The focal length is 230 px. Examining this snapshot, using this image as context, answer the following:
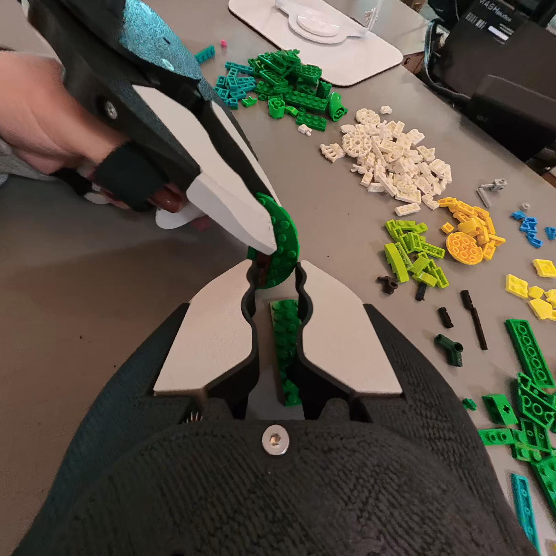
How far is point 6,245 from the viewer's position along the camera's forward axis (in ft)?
0.494

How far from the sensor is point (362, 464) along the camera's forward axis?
0.046 metres

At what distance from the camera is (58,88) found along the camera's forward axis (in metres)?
0.103

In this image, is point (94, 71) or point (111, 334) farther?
point (111, 334)

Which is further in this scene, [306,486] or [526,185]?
[526,185]

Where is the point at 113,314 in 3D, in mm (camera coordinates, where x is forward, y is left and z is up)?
(144, 102, -22)

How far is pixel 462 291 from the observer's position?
18.8cm

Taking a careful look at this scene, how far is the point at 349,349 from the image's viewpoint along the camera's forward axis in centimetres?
7.5

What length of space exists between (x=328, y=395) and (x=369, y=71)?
402 millimetres

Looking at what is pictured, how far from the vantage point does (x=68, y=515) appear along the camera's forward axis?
42 millimetres

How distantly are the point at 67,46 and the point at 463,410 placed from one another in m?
0.165

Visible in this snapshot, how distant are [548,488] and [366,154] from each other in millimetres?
272

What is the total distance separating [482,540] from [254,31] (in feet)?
1.533

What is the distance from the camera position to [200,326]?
8.4cm

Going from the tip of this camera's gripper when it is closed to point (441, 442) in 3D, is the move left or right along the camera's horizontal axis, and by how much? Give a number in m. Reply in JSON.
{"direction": "right", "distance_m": 0.038}

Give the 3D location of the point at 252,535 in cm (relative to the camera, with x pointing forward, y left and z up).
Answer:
(3.8, 0.4, -4.2)

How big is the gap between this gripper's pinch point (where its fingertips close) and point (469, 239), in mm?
182

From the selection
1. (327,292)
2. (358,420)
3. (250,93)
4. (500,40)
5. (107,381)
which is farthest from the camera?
(500,40)

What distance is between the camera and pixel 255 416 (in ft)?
0.437

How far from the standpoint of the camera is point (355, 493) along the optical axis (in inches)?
1.68

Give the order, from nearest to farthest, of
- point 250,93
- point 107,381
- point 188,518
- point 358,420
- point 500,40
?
point 188,518 → point 358,420 → point 107,381 → point 250,93 → point 500,40

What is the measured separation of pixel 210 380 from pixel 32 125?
0.475 ft

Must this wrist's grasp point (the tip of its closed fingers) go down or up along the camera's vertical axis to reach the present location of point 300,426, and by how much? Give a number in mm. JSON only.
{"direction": "down", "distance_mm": 41}

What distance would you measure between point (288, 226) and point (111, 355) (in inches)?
4.93

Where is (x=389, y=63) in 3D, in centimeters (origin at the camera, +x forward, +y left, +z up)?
(32.4, -15.4, 29.7)

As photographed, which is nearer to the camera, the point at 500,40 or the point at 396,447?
the point at 396,447

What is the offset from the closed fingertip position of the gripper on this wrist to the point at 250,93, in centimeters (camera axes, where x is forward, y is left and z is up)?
(11.2, 2.9, 19.6)
